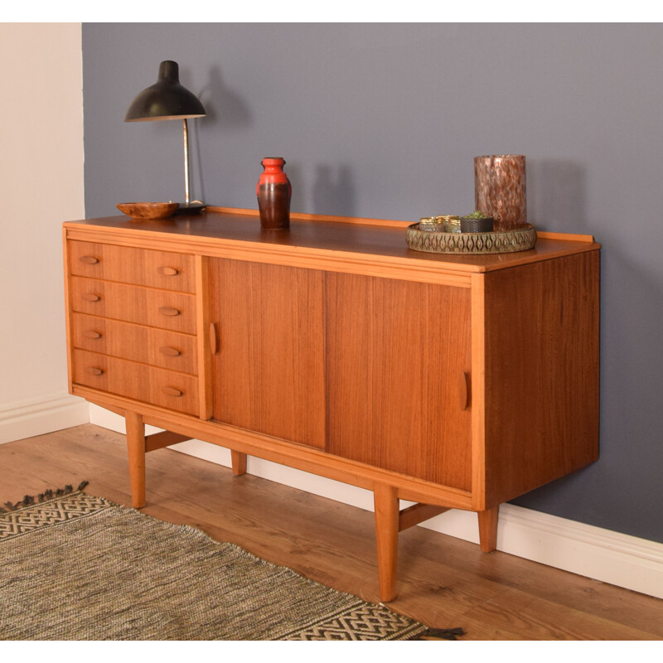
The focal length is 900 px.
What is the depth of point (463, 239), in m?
1.946
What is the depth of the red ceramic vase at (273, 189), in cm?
245.5
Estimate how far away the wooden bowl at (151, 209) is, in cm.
275.2
